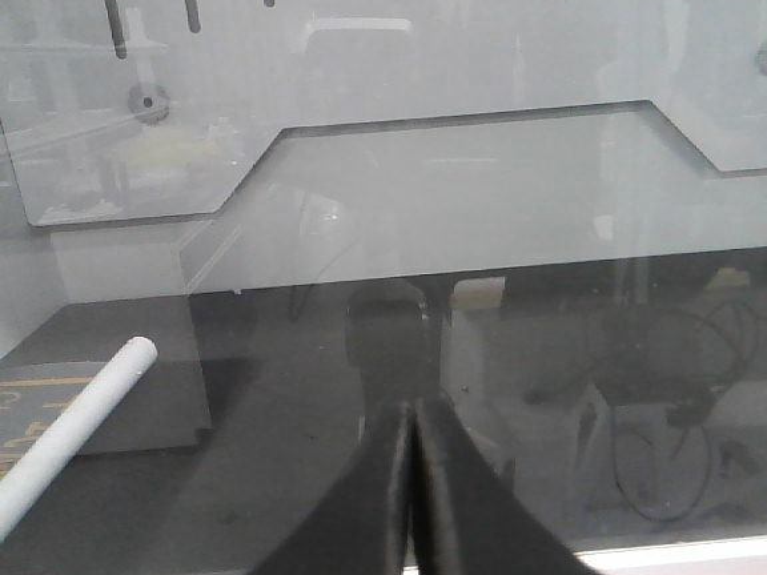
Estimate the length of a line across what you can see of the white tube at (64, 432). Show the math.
Actual size ~ 3.2 cm
Edges: (53, 423), (81, 446)
Apparent size = sqrt((81 - 53)**2 + (446 - 423)**2) = 36 px
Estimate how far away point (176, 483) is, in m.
0.554
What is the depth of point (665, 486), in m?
0.505
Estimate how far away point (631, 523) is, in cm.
47.0
